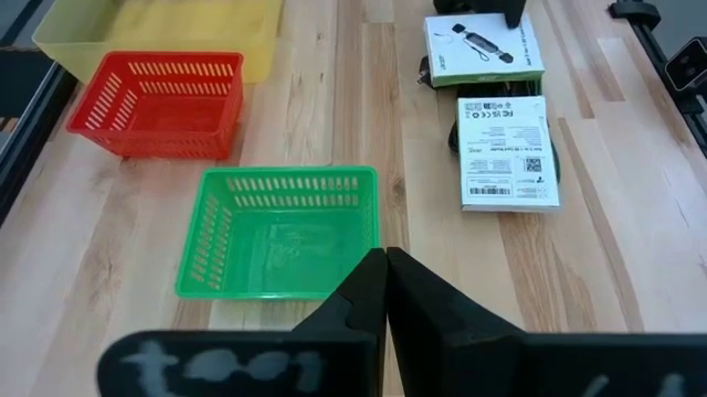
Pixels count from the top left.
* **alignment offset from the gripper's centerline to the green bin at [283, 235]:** 8 cm left and 9 cm down
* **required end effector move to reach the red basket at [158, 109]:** 24 cm left, 2 cm up and 33 cm forward
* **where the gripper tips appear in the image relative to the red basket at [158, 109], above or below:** below
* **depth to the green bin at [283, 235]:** 34 cm
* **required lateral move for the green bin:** left
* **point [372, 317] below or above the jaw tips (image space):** below
